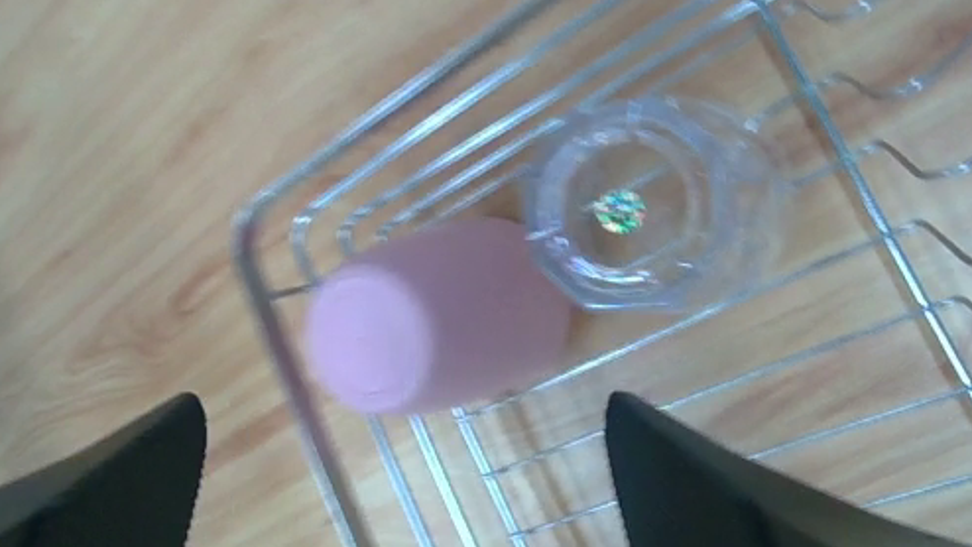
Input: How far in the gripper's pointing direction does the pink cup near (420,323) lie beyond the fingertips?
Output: about 73 mm
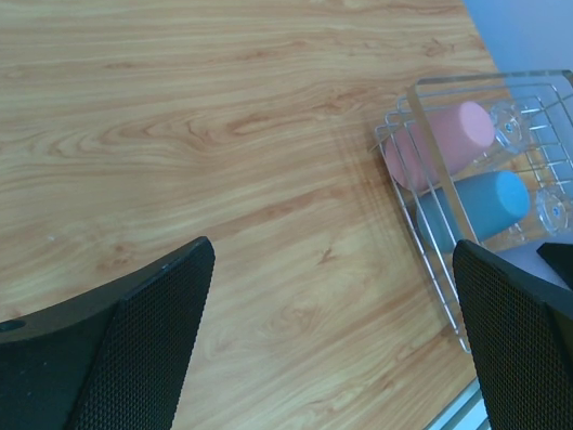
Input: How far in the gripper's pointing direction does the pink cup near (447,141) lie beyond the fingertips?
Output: about 238 mm
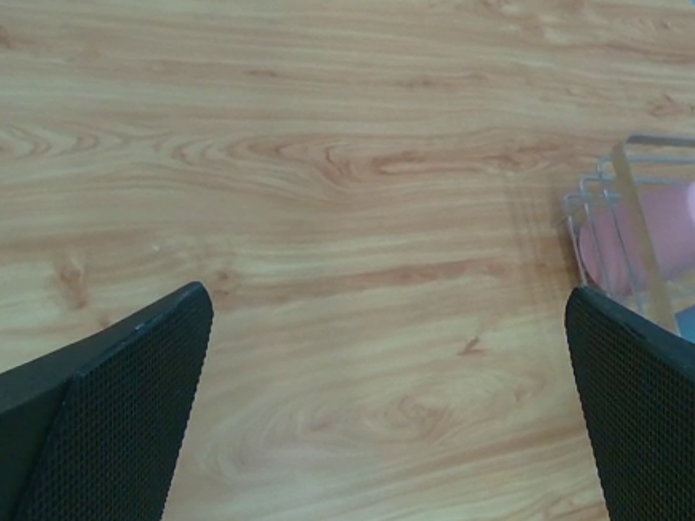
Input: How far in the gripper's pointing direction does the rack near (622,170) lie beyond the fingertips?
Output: about 256 mm
